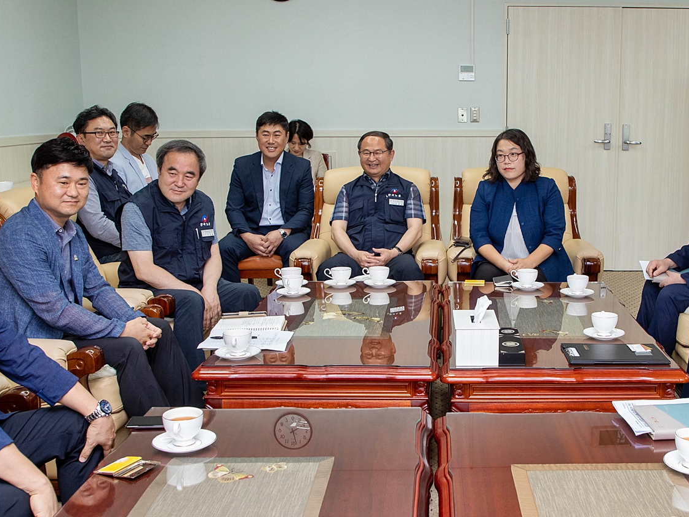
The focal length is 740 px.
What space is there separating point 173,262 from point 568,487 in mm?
2239

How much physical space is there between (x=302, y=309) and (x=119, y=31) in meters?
3.46

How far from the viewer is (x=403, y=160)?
17.5ft

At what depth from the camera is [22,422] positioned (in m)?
1.86

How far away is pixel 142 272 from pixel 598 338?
1.80 metres

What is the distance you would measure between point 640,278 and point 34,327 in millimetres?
4130

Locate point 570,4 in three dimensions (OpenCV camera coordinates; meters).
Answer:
(1.58, -1.78, 5.01)

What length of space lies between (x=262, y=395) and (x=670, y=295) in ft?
5.94

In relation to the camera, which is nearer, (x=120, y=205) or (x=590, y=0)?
(x=120, y=205)

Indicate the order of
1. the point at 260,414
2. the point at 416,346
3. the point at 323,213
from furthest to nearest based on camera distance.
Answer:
1. the point at 323,213
2. the point at 416,346
3. the point at 260,414

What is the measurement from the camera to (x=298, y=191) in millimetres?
4350

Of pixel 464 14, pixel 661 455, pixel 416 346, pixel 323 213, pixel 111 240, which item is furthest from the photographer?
pixel 464 14

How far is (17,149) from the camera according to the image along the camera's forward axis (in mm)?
4522

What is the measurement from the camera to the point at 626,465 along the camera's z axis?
1424mm

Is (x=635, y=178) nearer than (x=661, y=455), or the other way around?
(x=661, y=455)

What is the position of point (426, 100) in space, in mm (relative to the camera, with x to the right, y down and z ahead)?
(586, -1134, 5234)

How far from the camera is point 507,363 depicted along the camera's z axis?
6.70 ft

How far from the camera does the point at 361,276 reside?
3237 mm

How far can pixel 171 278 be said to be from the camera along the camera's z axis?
312 centimetres

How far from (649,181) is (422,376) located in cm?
384

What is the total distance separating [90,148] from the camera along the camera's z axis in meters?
3.51

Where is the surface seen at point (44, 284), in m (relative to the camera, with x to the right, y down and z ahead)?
(-0.88, 0.08, 2.32)

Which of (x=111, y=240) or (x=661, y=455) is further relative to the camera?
(x=111, y=240)
